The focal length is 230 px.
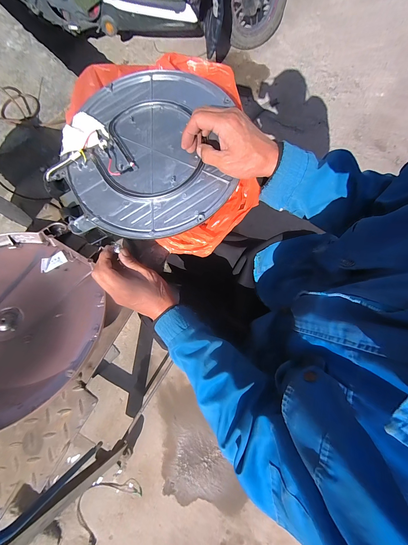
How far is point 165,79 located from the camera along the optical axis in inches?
16.80

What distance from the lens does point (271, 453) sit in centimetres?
29.8

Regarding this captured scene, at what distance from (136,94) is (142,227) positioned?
261 mm

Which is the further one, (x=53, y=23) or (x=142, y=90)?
(x=53, y=23)

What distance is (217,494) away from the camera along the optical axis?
1.01 meters

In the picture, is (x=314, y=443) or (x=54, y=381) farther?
(x=54, y=381)

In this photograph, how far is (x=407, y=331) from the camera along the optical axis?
0.19 metres

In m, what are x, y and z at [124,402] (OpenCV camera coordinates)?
(-0.372, 0.605, 1.081)

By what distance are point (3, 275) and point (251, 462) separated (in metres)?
0.50

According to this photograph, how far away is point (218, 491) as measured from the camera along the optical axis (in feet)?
3.32

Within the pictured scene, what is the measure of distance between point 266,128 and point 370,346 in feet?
4.77

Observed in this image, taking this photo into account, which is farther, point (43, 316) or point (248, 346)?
point (248, 346)

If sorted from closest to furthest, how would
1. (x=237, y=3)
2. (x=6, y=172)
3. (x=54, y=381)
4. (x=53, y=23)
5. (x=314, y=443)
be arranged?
(x=314, y=443), (x=54, y=381), (x=6, y=172), (x=237, y=3), (x=53, y=23)

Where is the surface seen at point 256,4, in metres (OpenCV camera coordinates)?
(0.293, -1.494, 1.297)

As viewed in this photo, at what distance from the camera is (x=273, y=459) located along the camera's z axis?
29.5cm

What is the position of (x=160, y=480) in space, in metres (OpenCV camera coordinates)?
(-0.193, 0.923, 1.030)

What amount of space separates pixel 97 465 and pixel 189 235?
37.15 inches

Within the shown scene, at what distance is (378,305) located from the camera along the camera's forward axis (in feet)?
0.70

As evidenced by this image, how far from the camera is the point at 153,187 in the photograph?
1.253ft

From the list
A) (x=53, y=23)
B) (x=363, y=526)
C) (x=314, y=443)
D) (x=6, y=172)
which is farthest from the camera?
(x=53, y=23)

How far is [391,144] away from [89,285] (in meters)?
1.80

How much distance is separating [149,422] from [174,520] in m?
0.40

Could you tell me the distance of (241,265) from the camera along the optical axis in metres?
0.54
